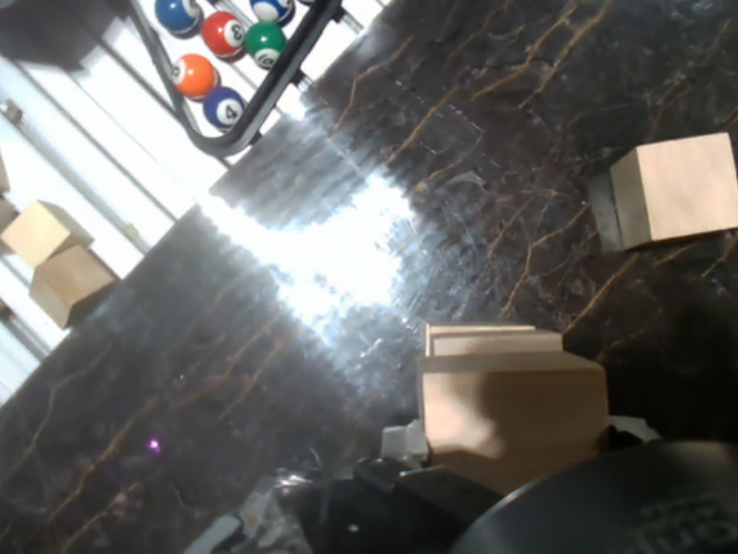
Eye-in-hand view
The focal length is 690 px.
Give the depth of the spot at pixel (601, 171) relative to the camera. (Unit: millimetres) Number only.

412

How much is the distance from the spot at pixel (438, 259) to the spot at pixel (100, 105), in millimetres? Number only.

229

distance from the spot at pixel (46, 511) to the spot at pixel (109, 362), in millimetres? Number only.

96

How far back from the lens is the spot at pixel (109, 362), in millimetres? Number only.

424

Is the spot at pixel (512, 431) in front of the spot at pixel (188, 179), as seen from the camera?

yes

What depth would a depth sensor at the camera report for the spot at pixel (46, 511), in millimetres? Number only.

421

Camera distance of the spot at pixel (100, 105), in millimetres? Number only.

437

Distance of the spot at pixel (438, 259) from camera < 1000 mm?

yes

